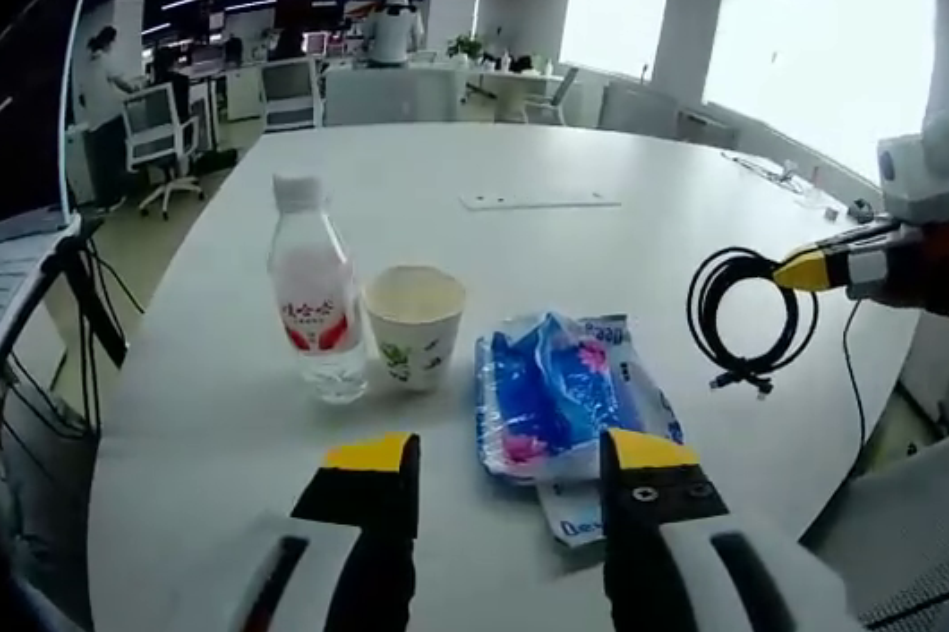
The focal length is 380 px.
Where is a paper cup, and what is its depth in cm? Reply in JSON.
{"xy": [414, 301], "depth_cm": 28.0}
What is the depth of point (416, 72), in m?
1.074
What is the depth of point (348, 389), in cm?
25.3
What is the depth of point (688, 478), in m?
0.078
